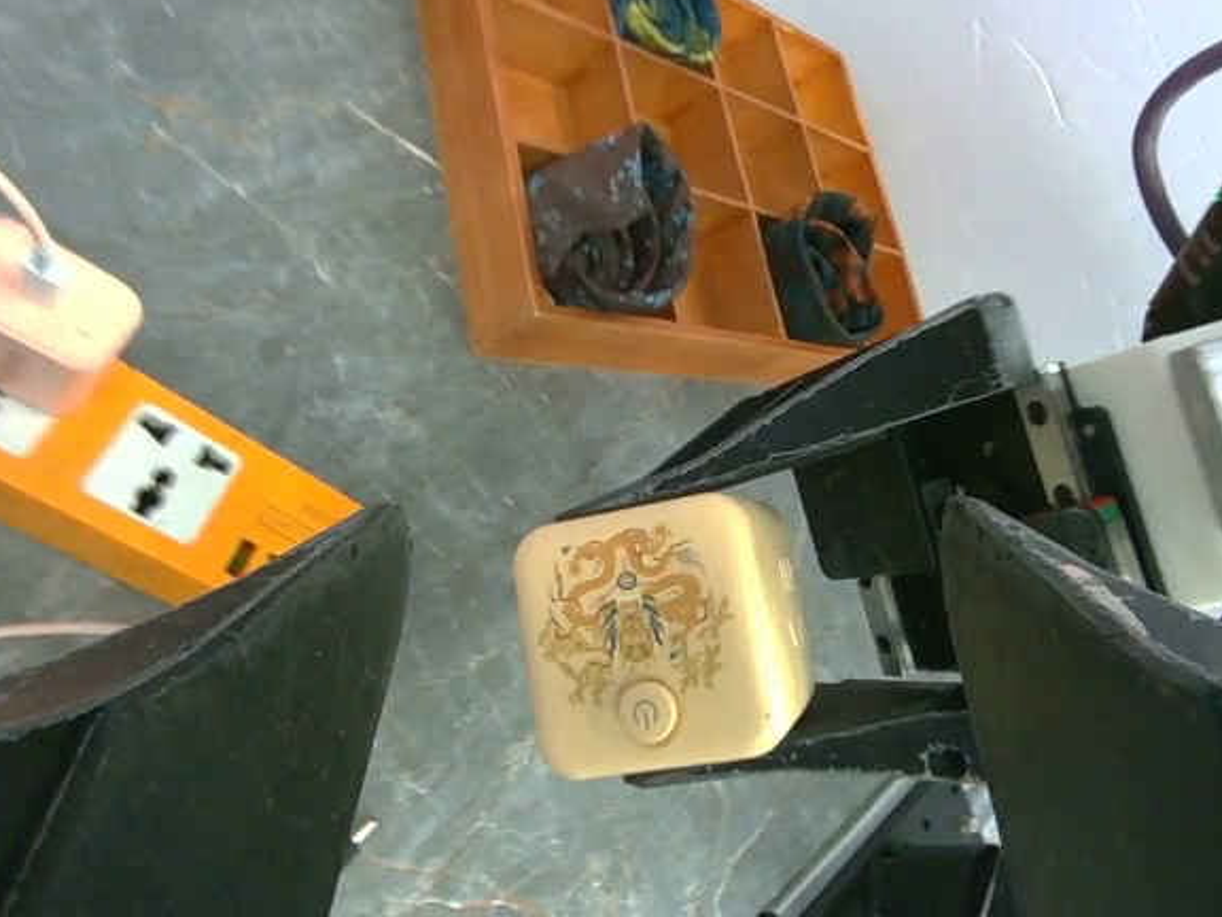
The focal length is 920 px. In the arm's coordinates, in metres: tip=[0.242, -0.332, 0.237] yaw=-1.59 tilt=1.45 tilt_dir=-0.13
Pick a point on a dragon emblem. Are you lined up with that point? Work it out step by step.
Dragon emblem: pixel (620, 610)
Where the gripper would land if lowered straight down: (208, 730)
Offset right in the image ~ 0.029 m
Offset up in the image ~ 0.004 m
Image right, in the arm's axes = (cos(yaw), sin(yaw)) = (cos(-1.59), sin(-1.59)) = (-0.019, -1.000)
Image up, in the arm's axes = (-sin(yaw), cos(yaw)) = (1.000, -0.019)
Move = offset right * image right + offset up * image up = 0.029 * (-0.019, -1.000) + 0.004 * (1.000, -0.019) = (0.003, -0.029) m
Goal = tip + move = (0.242, -0.332) + (0.003, -0.029) = (0.245, -0.361) m
Length of the move = sqrt(0.003**2 + (-0.029)**2) = 0.029 m
Lined up (within 0.02 m)? 0.029 >= 0.02, so no
